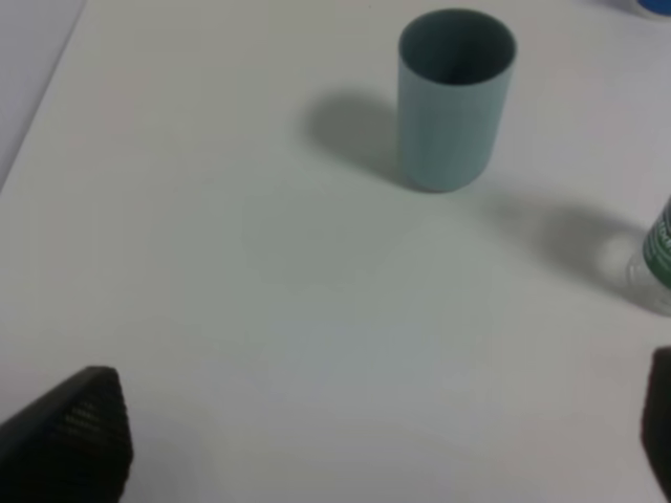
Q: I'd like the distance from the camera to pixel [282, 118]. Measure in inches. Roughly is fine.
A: It's roughly 20 inches from the lens.
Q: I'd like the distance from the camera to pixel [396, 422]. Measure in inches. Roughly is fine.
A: It's roughly 14 inches from the lens.
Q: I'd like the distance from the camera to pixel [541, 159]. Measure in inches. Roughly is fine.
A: It's roughly 19 inches from the lens.
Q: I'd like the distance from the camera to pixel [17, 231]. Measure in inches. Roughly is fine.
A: It's roughly 18 inches from the lens.
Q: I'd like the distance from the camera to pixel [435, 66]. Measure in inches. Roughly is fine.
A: It's roughly 17 inches from the lens.
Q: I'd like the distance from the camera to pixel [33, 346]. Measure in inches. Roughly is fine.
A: It's roughly 15 inches from the lens.
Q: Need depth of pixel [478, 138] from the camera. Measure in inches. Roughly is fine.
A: Depth: 16 inches.
